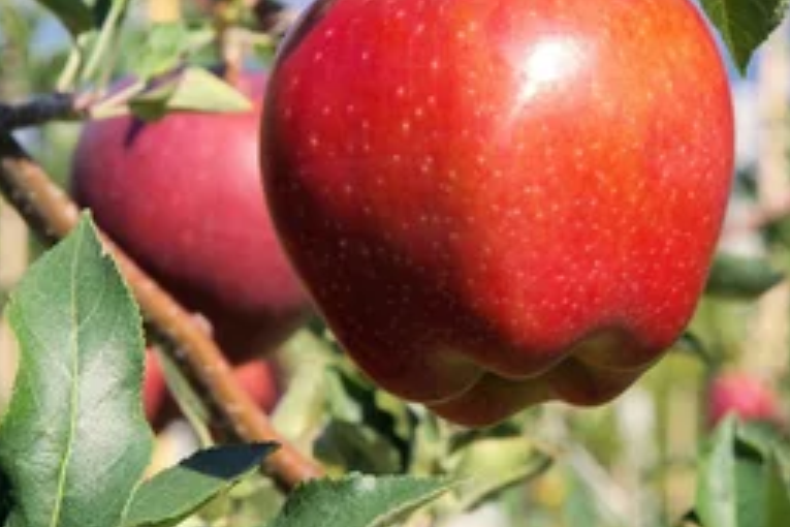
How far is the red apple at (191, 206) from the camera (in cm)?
100.9
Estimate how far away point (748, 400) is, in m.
2.701
